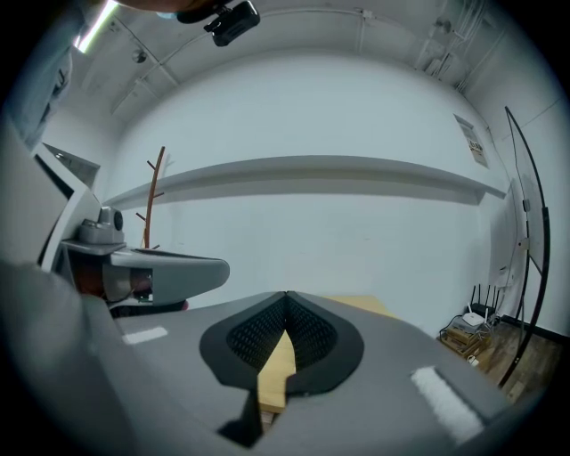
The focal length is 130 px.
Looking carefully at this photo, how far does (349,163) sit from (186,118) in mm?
1406

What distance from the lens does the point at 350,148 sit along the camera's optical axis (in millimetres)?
597

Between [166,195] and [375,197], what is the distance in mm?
1641

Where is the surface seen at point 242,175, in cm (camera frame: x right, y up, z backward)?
(-29.1, 34.1, -85.3)

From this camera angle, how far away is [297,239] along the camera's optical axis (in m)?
0.76

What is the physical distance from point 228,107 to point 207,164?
0.51 meters

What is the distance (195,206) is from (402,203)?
1415 millimetres

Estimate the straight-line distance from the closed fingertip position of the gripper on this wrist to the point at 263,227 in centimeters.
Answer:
70.1

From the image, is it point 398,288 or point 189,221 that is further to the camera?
point 189,221

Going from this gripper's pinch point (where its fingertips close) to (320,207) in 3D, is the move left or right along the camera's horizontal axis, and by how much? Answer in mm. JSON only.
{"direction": "right", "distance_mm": 204}

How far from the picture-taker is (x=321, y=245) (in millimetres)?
731

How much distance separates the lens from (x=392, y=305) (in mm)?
620

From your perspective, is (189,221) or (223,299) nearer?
(223,299)

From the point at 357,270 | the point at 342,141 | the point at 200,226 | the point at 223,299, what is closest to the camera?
the point at 342,141

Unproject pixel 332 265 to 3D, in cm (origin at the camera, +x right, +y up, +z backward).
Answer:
(26.0, -21.9, -70.9)

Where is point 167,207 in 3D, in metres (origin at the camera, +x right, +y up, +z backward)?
(-1.040, 0.171, -0.959)

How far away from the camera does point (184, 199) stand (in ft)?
3.04

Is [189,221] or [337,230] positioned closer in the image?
[337,230]

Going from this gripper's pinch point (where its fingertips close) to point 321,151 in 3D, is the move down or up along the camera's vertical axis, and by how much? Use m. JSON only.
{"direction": "up", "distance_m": 0.431}

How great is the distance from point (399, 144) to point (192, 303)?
5.706 ft

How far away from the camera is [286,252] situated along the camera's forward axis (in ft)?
2.49

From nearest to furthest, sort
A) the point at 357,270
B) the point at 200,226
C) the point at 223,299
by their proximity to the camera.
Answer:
the point at 357,270
the point at 223,299
the point at 200,226

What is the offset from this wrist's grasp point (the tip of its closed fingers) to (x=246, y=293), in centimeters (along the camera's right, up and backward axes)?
(-24.0, -36.5, -66.5)

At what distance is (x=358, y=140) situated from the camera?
0.59 metres

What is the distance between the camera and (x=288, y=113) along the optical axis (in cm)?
67.4

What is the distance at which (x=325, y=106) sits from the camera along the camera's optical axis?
64.4cm

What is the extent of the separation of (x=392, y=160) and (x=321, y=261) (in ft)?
2.23
